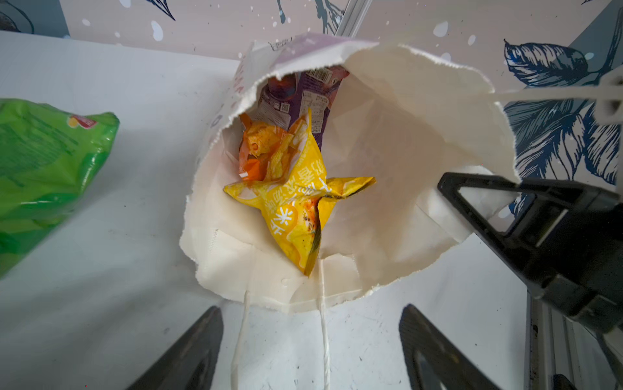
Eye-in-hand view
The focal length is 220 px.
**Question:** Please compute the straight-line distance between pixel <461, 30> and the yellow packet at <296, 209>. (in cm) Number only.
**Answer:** 52.0

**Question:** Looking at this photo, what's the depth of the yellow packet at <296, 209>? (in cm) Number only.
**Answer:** 20.9

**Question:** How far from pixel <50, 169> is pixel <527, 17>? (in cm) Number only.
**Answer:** 66.3

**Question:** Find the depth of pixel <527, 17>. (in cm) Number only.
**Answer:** 38.2

